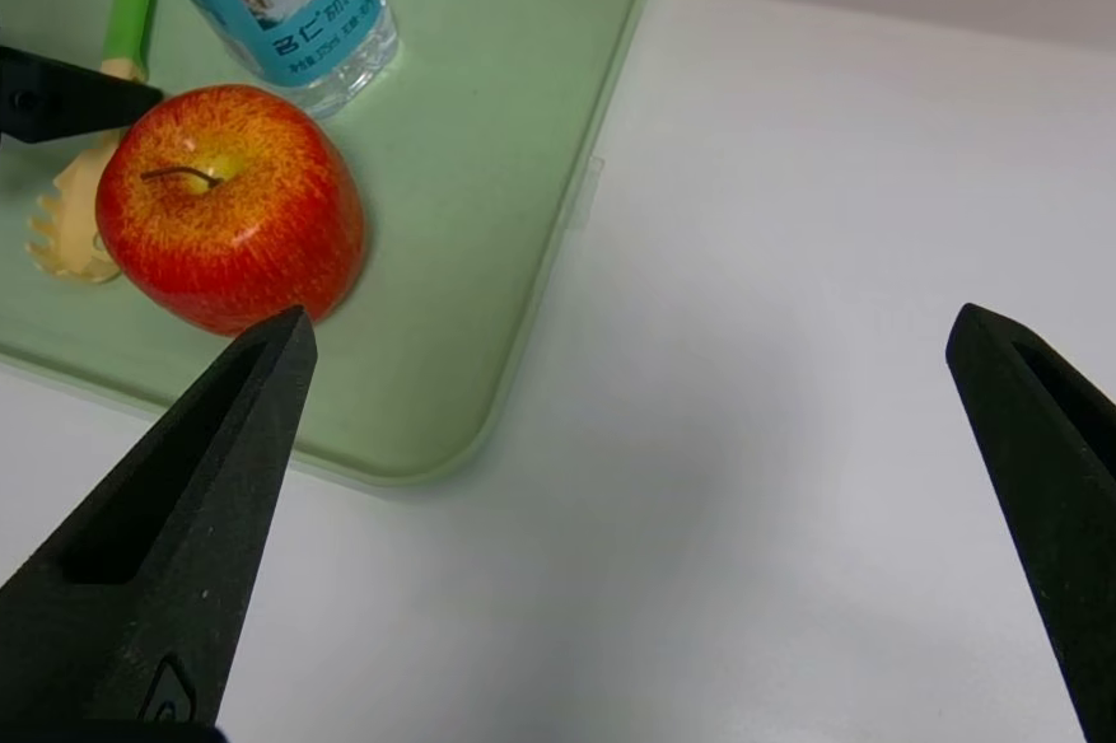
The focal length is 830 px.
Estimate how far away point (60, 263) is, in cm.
31.1
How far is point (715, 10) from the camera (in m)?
0.322
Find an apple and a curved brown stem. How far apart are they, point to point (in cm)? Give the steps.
Apple: pixel (230, 214), depth ≈ 24.1 cm
Curved brown stem: pixel (180, 169), depth ≈ 24.3 cm
Gap in the image plane ≈ 2.1 cm
Depth gap = 24.3 − 24.1 = 0.2 cm
Straight-line distance = √(gap in the image plane² + depth gap²) = √(2.1² + 0.2²) = 2.1 cm
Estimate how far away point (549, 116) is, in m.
0.316
